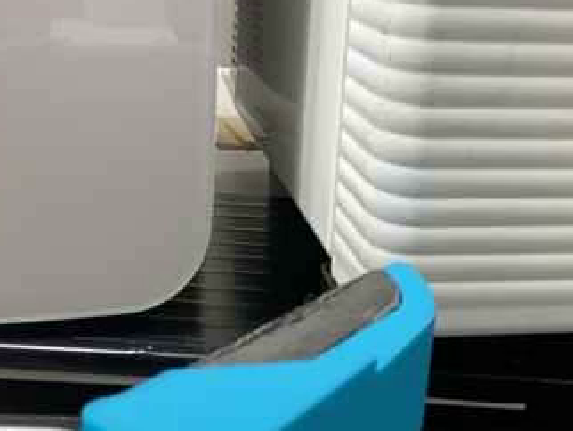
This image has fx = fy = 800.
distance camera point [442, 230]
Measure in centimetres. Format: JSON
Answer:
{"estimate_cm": 18.2}
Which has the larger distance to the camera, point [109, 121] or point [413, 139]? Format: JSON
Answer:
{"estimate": "point [109, 121]"}
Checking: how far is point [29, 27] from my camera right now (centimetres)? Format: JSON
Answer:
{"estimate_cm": 20.4}
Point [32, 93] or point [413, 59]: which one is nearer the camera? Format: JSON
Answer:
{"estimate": "point [413, 59]"}
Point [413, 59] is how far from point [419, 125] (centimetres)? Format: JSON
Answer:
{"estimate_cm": 1.5}
